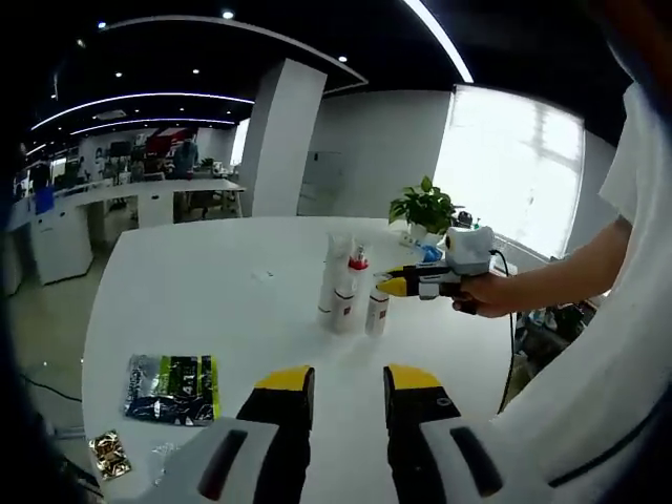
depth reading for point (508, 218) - 185.3 cm.
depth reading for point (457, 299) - 34.6 cm.
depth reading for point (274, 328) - 37.9 cm.
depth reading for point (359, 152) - 293.0 cm.
